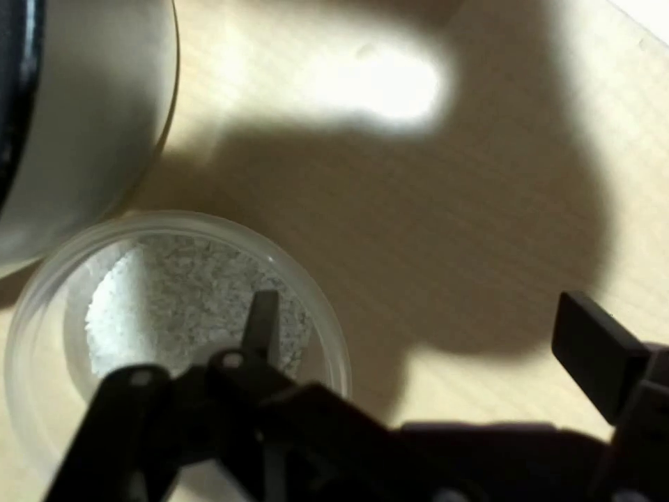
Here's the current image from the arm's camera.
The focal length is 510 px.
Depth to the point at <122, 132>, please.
It's 18.2 cm away.
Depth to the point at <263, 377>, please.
It's 10.9 cm away.
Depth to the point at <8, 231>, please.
It's 12.6 cm away.
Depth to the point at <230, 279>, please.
It's 25.3 cm away.
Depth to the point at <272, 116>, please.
It's 25.0 cm away.
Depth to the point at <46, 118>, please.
It's 11.9 cm away.
